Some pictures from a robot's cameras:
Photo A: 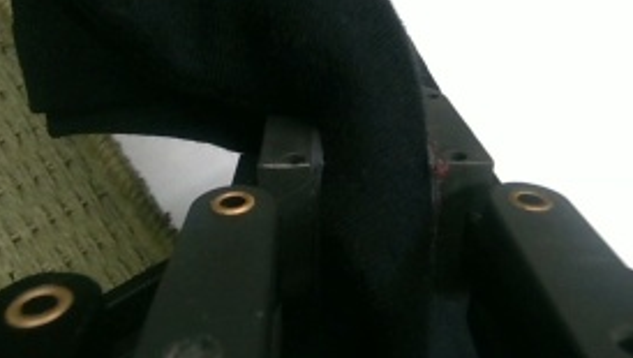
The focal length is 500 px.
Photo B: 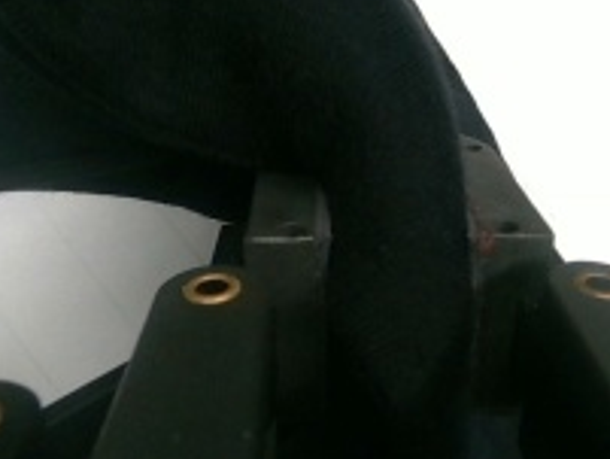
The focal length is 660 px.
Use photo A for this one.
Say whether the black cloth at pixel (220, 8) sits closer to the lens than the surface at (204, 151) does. yes
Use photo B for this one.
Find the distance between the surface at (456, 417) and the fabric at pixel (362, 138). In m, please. 0.039 m
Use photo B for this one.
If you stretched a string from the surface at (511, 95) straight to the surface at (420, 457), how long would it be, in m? 0.214 m
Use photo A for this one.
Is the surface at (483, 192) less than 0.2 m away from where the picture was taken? yes
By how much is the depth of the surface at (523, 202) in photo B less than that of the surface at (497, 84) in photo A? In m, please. 0.273 m
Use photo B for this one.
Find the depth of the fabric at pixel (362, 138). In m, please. 0.089 m
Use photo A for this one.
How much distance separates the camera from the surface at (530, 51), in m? 0.384 m
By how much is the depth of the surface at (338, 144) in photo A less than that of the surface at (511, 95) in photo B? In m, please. 0.177 m
